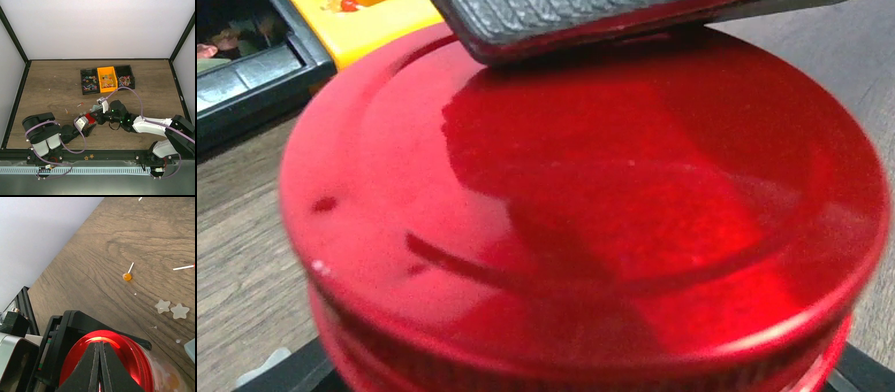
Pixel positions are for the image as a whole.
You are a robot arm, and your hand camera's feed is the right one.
In the eye-in-hand camera, the up/down gap between the gripper's aim and the red lid at [577, 211] is 47 mm up.
